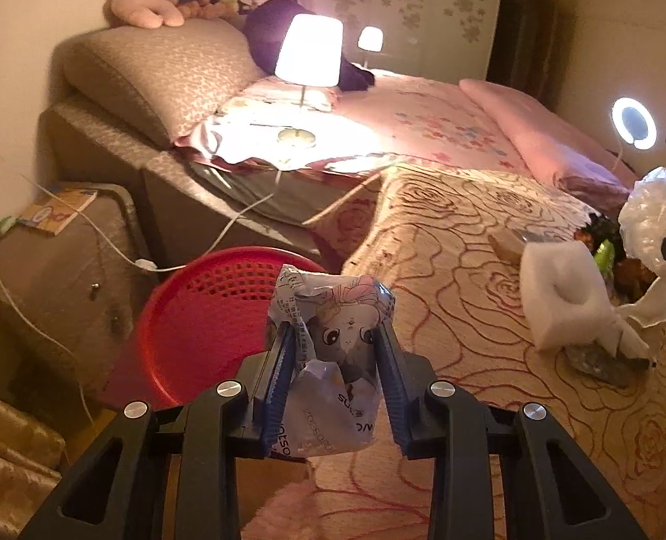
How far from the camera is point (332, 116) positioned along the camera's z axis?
38.29 inches

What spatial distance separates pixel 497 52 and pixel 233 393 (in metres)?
4.554

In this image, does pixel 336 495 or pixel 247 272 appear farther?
pixel 247 272

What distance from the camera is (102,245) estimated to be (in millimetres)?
618

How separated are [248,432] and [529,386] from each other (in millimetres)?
201

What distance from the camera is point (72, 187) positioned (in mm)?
653

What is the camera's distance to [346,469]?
0.503 ft

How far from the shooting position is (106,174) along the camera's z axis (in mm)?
675

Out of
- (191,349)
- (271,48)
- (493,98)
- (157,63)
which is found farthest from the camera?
(493,98)

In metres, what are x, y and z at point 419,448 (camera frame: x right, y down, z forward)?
(0.021, 0.044, 0.066)

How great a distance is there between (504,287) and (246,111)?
97.5cm

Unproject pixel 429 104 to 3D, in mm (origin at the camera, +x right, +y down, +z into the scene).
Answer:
(460, -783, 1289)

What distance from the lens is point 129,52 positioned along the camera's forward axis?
59.3 centimetres

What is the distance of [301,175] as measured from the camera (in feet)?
2.412

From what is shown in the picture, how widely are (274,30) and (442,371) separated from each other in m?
1.529

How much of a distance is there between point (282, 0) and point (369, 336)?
166.4 cm

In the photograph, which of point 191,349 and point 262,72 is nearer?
point 191,349

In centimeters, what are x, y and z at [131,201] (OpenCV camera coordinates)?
(-53.4, -17.7, 69.1)

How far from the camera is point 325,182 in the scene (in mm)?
738

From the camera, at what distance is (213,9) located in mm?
994

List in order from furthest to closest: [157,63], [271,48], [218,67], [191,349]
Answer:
[271,48] → [218,67] → [157,63] → [191,349]

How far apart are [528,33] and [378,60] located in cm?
215.1

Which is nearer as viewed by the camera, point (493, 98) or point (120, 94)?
point (120, 94)
